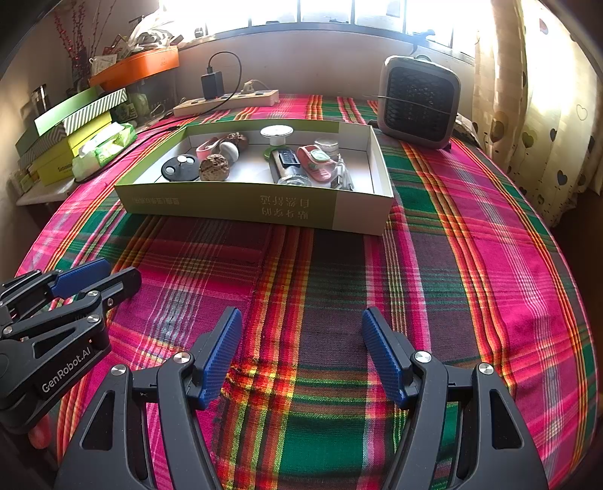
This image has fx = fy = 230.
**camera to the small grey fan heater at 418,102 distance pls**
0.23 m

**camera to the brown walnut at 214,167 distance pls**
0.19 m

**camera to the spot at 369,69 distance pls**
0.44 m

